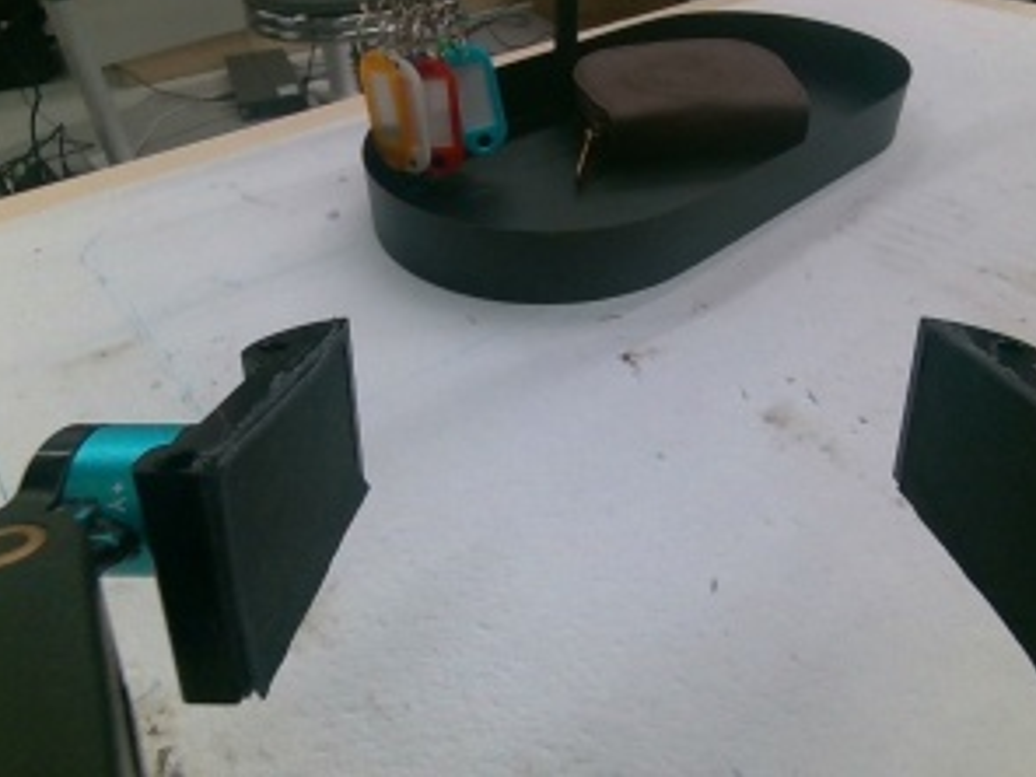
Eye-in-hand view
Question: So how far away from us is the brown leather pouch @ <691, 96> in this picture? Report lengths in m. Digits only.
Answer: 0.352

